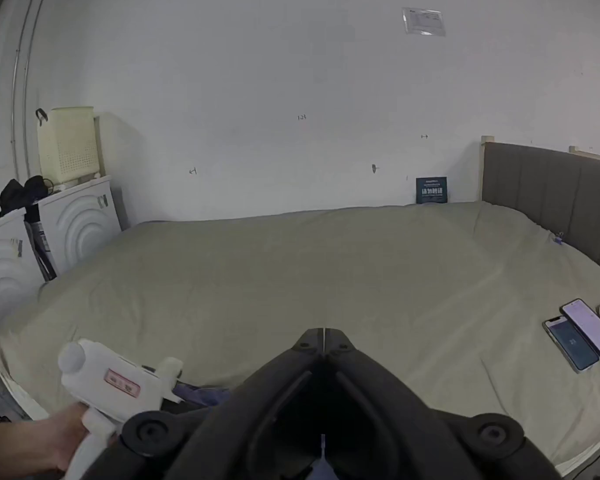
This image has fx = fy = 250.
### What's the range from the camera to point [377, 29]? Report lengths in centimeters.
88.3

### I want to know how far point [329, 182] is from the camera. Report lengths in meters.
1.221

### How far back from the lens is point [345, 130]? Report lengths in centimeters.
111.3

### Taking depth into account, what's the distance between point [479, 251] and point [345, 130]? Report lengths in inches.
32.8

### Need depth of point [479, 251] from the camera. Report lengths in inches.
23.3

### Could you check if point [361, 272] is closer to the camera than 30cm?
nope

